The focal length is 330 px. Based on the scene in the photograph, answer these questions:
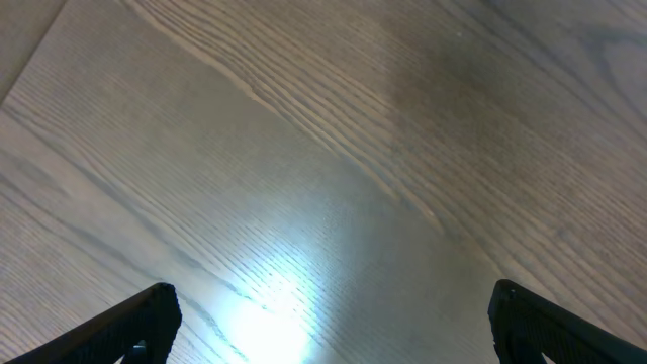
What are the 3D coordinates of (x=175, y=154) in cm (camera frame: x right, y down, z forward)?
(-17.6, -3.4, 38.1)

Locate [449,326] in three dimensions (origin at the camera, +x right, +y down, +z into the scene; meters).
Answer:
(0.133, 0.155, 0.353)

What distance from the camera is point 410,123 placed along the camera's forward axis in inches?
14.01

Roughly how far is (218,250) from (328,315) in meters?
0.145

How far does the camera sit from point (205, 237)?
378 mm

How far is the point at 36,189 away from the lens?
398mm

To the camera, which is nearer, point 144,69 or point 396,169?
point 396,169

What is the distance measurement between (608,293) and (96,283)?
1.879ft

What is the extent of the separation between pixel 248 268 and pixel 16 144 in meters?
0.328

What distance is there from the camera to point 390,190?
0.358m

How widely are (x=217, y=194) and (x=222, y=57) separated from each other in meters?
0.158

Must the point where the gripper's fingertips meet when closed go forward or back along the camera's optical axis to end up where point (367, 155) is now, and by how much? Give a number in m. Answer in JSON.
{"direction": "forward", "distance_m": 0.265}

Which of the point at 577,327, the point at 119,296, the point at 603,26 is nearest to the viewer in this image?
the point at 577,327

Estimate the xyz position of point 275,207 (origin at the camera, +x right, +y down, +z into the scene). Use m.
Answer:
(-0.057, 0.028, 0.370)

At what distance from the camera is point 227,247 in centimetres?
37.6

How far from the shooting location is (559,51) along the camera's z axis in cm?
34.1

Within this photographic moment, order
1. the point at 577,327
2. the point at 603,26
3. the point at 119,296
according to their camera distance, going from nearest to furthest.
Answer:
the point at 577,327 < the point at 603,26 < the point at 119,296

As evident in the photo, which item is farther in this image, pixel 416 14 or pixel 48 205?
pixel 48 205

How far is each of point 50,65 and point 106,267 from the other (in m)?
0.256

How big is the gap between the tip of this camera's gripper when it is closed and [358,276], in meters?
0.278

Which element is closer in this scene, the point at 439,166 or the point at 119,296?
the point at 439,166

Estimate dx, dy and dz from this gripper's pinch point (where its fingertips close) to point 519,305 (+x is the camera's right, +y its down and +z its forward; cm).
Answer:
(4.7, -0.4, -1.8)

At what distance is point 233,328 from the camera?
376 millimetres

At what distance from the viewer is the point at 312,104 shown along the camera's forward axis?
36.6 centimetres

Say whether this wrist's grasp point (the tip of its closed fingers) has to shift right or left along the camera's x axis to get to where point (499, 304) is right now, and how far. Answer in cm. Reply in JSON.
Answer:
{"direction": "right", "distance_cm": 4.8}

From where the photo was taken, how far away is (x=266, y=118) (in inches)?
14.60

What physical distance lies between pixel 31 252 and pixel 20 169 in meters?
0.103
